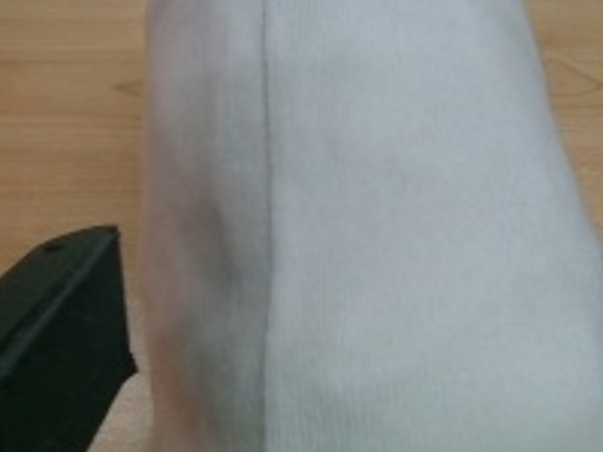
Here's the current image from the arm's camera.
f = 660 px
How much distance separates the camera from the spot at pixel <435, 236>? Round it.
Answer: 3 in.
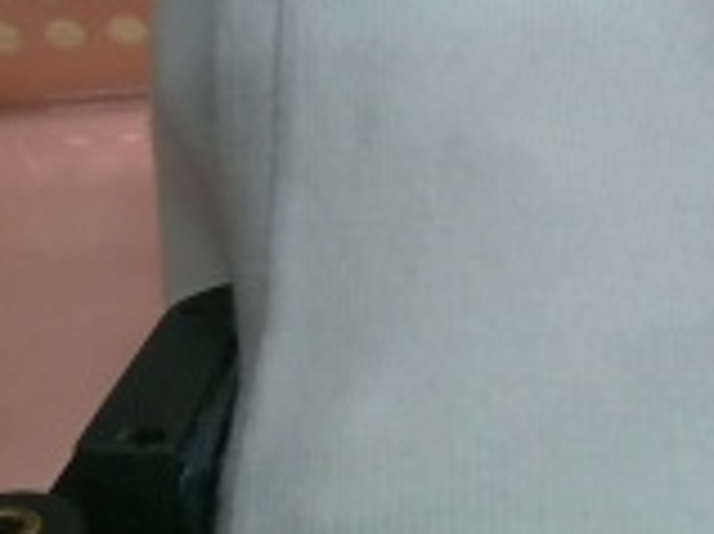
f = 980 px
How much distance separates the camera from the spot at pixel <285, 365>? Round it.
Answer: 3 in.
